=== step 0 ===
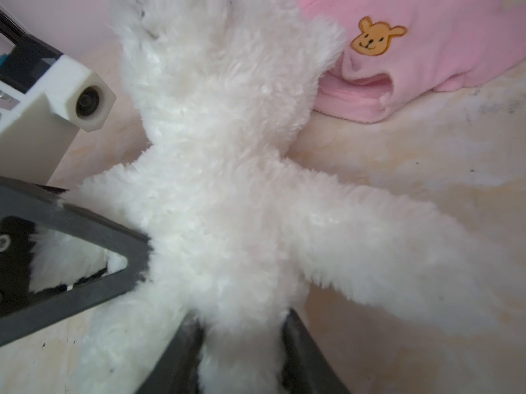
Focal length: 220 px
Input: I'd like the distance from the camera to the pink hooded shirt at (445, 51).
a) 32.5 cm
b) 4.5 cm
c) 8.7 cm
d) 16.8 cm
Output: d
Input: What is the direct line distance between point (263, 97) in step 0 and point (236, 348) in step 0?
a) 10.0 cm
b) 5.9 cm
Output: a
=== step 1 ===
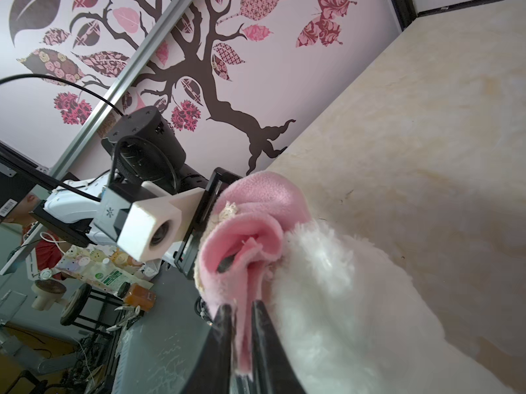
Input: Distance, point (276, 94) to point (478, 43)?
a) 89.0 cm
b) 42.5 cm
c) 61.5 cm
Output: b
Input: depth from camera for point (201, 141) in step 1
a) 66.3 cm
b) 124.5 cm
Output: a
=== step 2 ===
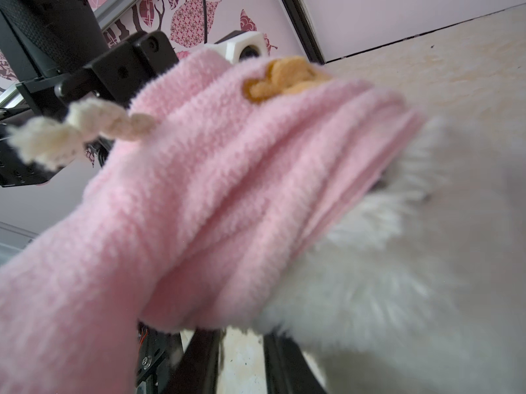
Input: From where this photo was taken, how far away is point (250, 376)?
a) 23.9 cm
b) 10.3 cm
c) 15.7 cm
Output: a
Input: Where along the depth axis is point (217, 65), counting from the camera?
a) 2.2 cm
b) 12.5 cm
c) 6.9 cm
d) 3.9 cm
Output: c
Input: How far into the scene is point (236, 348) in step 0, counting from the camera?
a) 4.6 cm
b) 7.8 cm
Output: b
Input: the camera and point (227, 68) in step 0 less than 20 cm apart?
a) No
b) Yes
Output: b
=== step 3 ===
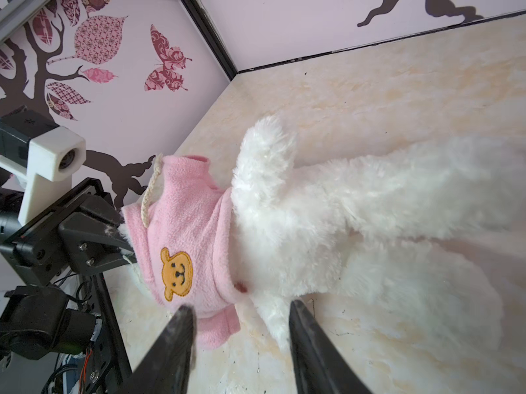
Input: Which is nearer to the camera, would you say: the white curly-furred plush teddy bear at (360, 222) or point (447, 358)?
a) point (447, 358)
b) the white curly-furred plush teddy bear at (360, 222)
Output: b
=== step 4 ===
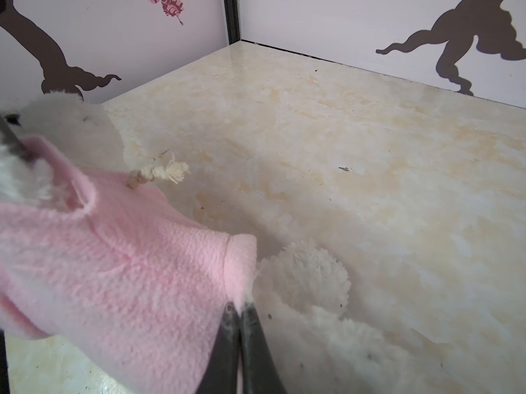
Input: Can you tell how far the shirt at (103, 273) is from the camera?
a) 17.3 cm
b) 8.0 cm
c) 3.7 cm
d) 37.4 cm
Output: b
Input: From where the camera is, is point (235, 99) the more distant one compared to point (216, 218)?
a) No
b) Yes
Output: b
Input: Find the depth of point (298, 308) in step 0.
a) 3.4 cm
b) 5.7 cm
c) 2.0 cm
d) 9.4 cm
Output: d
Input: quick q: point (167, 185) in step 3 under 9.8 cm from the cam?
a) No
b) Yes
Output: a
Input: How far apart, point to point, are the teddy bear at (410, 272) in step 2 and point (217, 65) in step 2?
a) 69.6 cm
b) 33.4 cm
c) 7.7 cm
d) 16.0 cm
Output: c
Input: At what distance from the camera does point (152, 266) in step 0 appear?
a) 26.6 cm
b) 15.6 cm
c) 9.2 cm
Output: c
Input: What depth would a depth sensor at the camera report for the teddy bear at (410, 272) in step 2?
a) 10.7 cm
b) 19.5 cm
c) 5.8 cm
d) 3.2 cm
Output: c
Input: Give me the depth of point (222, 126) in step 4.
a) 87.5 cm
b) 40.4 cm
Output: b
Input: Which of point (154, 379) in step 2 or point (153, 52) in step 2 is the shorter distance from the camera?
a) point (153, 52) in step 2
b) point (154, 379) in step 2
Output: a
